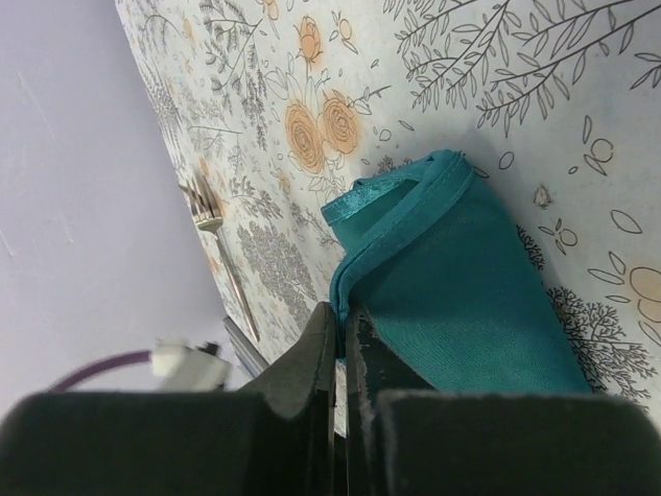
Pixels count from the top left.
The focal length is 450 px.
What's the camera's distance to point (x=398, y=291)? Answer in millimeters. roughly 140 mm
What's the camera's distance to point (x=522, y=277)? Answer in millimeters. roughly 138 mm
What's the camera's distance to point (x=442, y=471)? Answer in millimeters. roughly 29 mm
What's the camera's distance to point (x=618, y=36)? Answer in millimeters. roughly 98 mm
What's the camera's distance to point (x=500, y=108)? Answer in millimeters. roughly 132 mm
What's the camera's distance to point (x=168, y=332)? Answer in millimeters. roughly 717 mm
